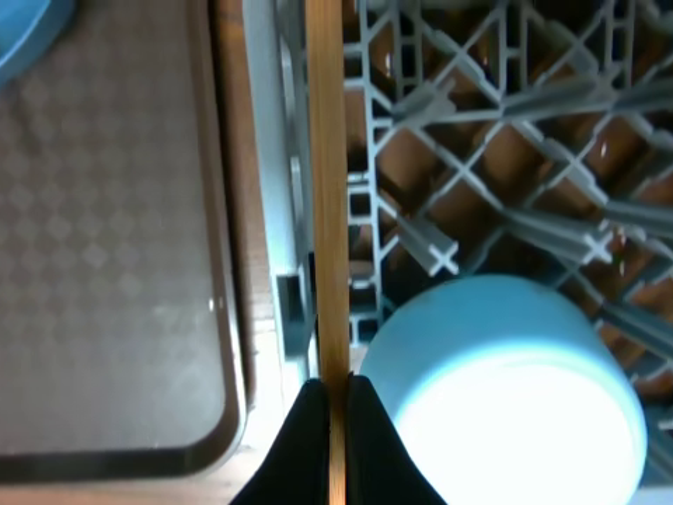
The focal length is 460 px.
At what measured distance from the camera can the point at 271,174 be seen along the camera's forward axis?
142mm

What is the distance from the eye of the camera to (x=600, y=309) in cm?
24.0

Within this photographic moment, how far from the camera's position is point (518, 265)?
242 mm

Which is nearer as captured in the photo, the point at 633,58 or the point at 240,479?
the point at 633,58

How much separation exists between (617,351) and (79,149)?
0.314 meters

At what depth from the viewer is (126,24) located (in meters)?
0.225

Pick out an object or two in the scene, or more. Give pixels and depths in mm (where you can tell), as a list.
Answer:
- wooden chopstick [325, 167]
- large grey plastic grid rack [557, 140]: 231 mm
- upturned light-blue bowl [499, 386]: 161 mm

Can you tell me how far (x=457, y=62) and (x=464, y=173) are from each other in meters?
0.052

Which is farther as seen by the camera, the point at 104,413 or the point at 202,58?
the point at 104,413

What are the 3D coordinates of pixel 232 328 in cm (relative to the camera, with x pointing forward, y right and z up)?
(25.3, -5.8, -4.3)

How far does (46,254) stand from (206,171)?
102 mm

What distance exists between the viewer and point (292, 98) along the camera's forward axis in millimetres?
161

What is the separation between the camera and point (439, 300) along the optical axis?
0.194 m

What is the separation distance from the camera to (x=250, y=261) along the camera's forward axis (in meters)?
0.249

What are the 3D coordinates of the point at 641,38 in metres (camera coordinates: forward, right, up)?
(0.218, 0.146, 0.102)

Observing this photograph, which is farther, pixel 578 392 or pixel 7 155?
pixel 7 155

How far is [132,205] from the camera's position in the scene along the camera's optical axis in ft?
0.794

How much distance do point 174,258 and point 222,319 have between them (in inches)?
1.67
